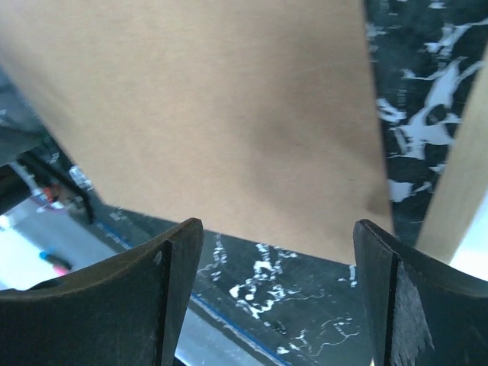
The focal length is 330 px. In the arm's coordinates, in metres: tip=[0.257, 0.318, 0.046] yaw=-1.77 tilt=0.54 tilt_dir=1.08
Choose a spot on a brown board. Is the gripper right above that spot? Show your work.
Brown board: pixel (201, 98)
Going straight down, the gripper lands at: (308, 184)
Offset right in the image ≈ -0.062 m
Offset up in the image ≈ 0.033 m
Image right, in the arm's axes = (cos(yaw), sin(yaw)) = (cos(-1.77), sin(-1.77)) = (-0.198, -0.980)
Image up, in the arm's axes = (-sin(yaw), cos(yaw)) = (0.980, -0.198)
Move = offset right * image right + offset up * image up = -0.062 * (-0.198, -0.980) + 0.033 * (0.980, -0.198) = (0.045, 0.054) m
Goal = tip + move = (0.257, 0.318) + (0.045, 0.054) = (0.302, 0.372) m
Distance to move = sqrt(0.045^2 + 0.054^2) = 0.070 m
Lined up (within 0.02 m)? 0.070 >= 0.02, so no
